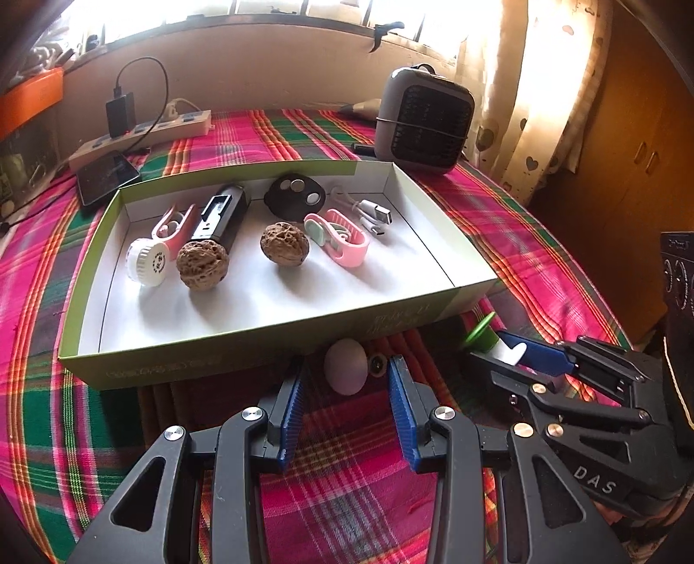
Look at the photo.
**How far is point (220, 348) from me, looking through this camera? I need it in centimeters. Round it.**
10 cm

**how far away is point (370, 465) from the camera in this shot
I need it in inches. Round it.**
4 in

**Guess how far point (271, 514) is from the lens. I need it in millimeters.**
82 mm

